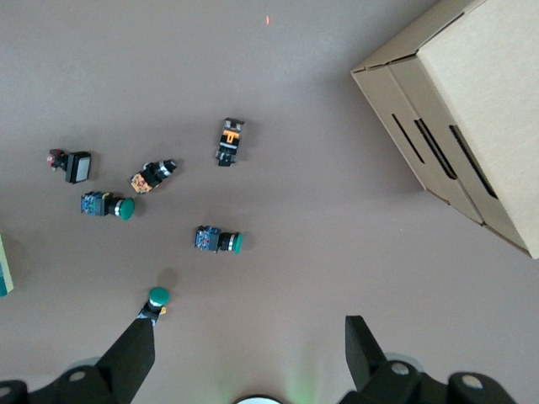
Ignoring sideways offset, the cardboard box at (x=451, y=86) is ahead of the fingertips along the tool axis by 13 centimeters.
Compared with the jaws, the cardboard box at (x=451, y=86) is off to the right.
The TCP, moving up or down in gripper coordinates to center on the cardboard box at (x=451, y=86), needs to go 15 centimeters up.
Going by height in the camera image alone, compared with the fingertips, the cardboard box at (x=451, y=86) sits higher.
